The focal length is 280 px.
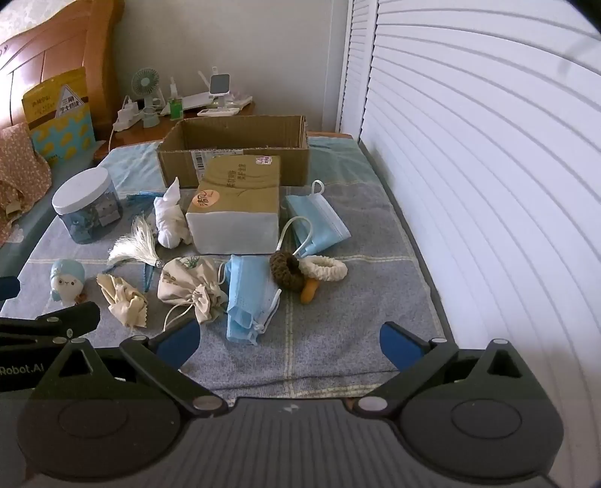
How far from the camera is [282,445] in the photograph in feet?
0.142

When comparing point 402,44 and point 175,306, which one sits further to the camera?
point 402,44

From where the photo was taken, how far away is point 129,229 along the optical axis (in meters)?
0.341

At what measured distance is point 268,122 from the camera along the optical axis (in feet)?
1.488

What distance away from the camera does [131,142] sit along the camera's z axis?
0.696 m

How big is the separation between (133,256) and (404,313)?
0.308 meters

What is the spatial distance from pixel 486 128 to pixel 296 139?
13.80 inches

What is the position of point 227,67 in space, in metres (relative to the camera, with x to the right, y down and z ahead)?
(-0.245, -0.725, 0.857)

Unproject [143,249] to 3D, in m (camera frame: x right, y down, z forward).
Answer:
(-0.174, -0.012, 0.294)

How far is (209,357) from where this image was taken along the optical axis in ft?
0.736

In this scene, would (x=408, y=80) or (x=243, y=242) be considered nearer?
(x=243, y=242)

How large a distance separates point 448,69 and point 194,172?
36.7 centimetres

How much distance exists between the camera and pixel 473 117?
0.664ft

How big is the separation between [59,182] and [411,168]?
903 mm

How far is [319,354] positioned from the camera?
0.753 ft

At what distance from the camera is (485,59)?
158 millimetres

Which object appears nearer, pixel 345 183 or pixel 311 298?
pixel 311 298

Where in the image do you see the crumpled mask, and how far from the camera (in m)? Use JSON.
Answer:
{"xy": [248, 297], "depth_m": 0.227}
